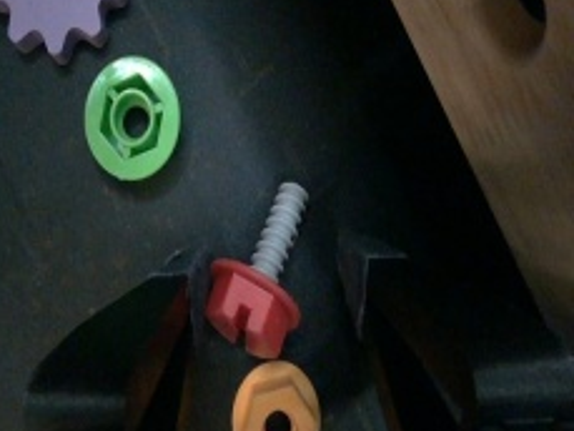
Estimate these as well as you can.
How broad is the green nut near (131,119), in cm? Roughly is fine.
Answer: 3
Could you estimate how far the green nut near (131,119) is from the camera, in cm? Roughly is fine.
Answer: 14
